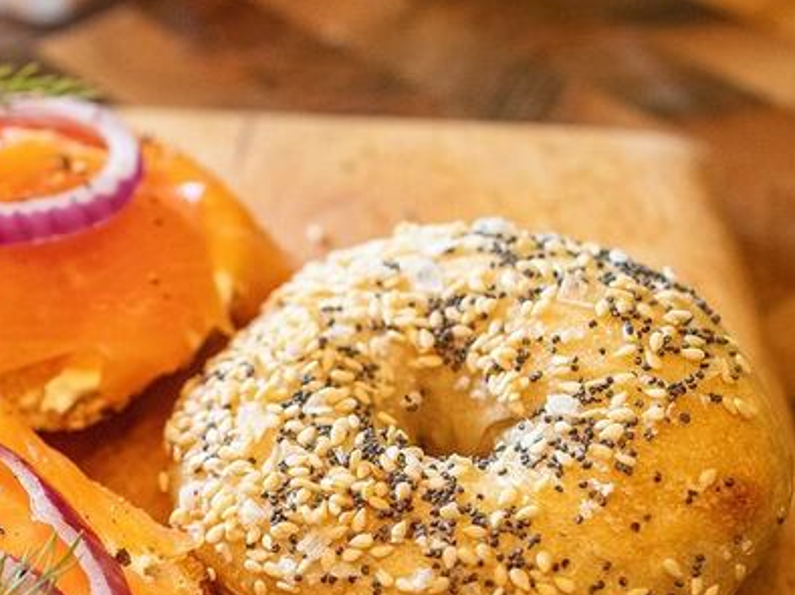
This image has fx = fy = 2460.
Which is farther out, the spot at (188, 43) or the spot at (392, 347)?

The spot at (188, 43) sits farther back.

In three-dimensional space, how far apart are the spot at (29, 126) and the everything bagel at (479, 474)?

12.3 cm or so.

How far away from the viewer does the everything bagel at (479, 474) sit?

The everything bagel at (479, 474) sits about 40.8 cm away.

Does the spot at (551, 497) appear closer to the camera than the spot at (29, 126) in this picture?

Yep.

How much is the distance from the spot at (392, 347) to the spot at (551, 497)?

It's about 4.8 cm.

